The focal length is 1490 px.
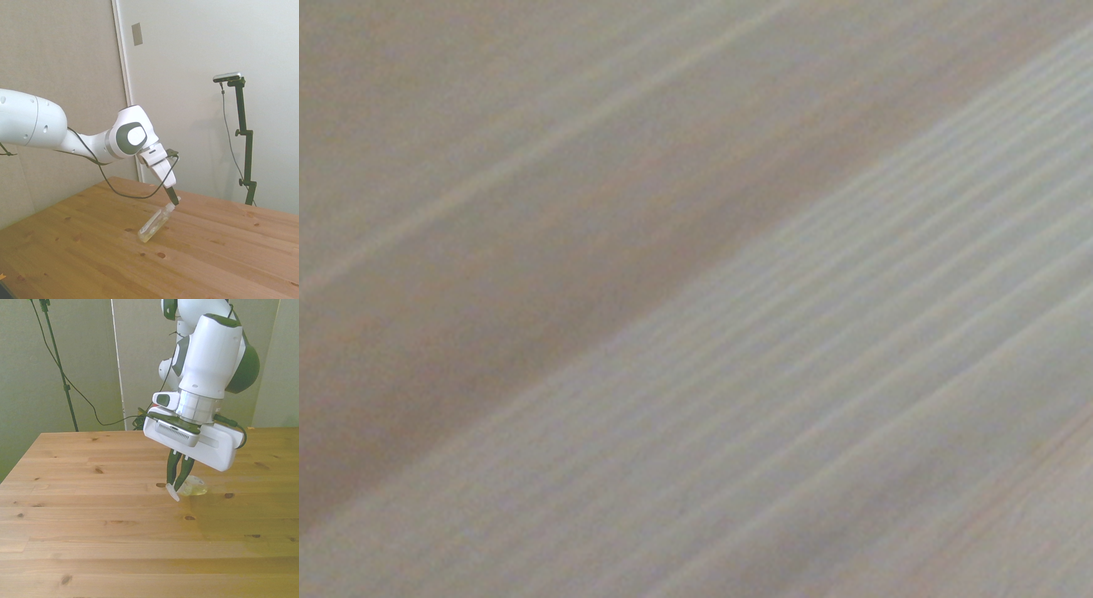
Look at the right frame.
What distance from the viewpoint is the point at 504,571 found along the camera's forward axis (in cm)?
25.1

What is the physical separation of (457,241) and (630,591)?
0.230 ft

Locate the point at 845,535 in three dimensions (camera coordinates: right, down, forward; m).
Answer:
(0.026, 0.041, 0.258)

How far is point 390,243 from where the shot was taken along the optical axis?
26.9 centimetres

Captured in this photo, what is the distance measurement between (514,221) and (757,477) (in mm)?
64

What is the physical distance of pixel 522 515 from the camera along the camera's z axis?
0.255 metres

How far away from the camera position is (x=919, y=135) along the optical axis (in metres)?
0.288

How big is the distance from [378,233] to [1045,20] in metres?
0.138

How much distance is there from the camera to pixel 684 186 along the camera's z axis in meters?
0.279

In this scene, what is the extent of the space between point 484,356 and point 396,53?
2.45 inches

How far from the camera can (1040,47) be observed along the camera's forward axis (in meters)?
0.297

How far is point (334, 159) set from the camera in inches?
10.78

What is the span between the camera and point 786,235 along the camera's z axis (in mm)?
278

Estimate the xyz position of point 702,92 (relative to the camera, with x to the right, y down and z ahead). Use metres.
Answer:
(0.001, -0.040, 0.287)

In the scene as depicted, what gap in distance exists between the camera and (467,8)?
28.8cm

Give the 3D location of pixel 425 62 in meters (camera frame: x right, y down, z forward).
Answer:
(-0.050, -0.044, 0.283)
